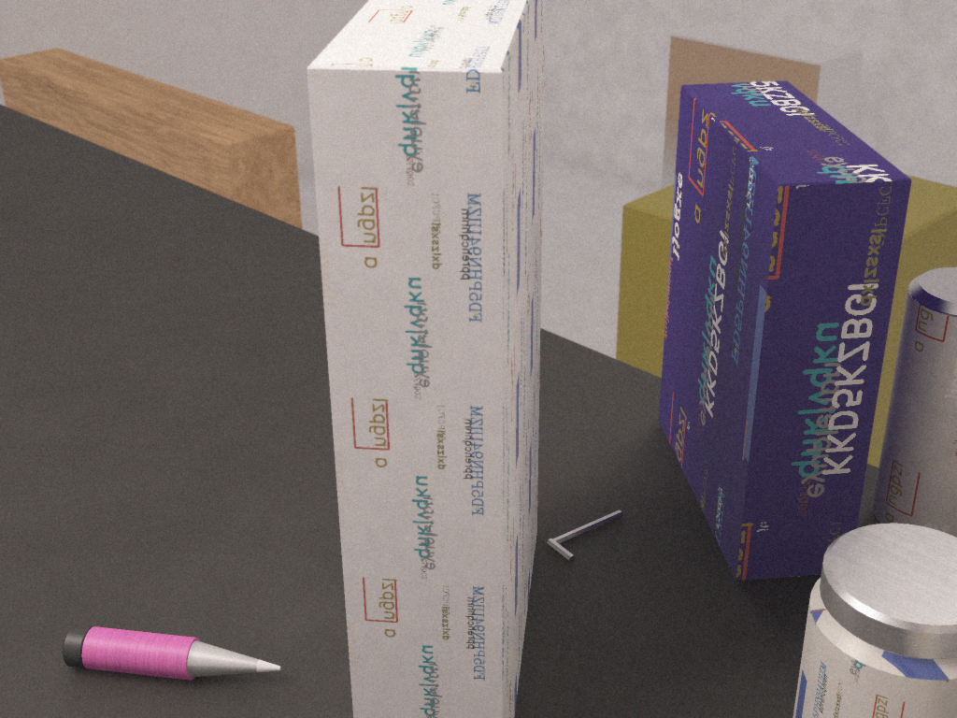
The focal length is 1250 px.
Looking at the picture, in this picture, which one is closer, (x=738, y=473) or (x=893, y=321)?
(x=738, y=473)

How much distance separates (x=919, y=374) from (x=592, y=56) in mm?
3239

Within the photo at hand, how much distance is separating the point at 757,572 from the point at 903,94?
266.2cm

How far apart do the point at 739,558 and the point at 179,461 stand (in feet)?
1.03

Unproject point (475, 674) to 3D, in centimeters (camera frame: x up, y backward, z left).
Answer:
(-11.3, -44.9, 0.1)

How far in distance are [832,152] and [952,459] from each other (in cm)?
16.4

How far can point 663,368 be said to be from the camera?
2.377 feet

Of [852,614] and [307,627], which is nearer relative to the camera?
[852,614]

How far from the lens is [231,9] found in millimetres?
3432

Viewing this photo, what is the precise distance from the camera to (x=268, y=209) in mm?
2301

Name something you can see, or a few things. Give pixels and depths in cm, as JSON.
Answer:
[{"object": "hex key", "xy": [578, 532], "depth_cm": 63.9}]

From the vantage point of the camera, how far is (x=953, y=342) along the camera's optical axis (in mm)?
574

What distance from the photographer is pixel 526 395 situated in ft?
1.68

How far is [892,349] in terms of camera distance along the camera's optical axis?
172.2cm

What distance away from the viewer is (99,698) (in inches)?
21.21

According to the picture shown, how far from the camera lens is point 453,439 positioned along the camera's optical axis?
0.41 meters

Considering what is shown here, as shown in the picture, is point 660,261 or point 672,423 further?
point 660,261

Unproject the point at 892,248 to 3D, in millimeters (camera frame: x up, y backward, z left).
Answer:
(47, -533, -176)
